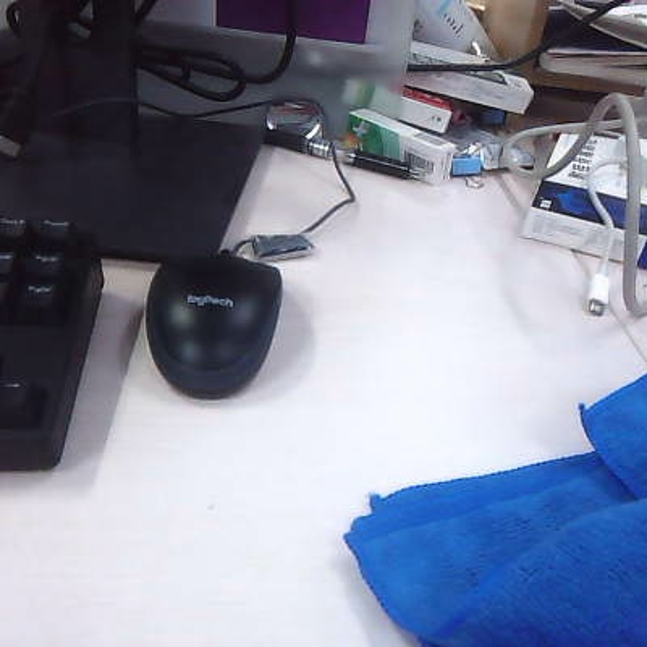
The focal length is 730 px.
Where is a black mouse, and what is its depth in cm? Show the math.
Location: (214, 308)
Endpoints: (146, 325), (275, 325)
Apparent size = 275 - 146 = 129 px
Real size ≈ 5.7 cm
Depth = focal length · real size / apparent size = 730 · 5.7 / 129 = 32.3 cm
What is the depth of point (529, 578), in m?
0.223
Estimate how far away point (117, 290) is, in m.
0.388
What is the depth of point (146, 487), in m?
0.282
